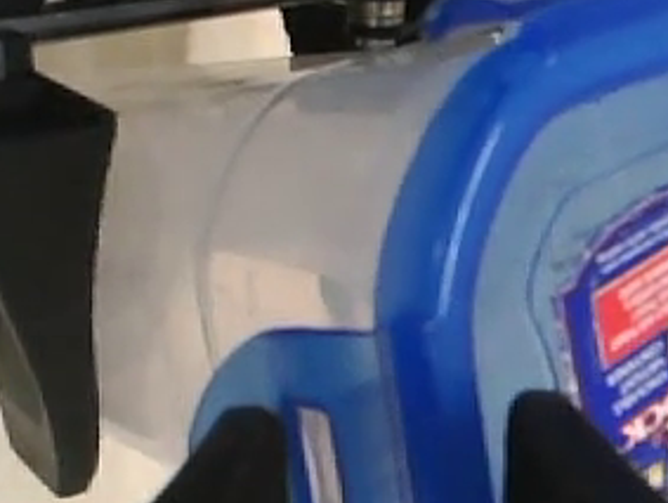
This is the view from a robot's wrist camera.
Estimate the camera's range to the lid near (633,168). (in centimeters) 13.6 centimeters
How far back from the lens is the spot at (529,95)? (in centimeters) 11.8 centimeters
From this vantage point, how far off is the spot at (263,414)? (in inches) 4.4 inches
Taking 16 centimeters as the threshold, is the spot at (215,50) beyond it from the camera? yep
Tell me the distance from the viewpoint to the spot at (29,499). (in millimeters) 273 millimeters
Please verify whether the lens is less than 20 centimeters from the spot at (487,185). yep
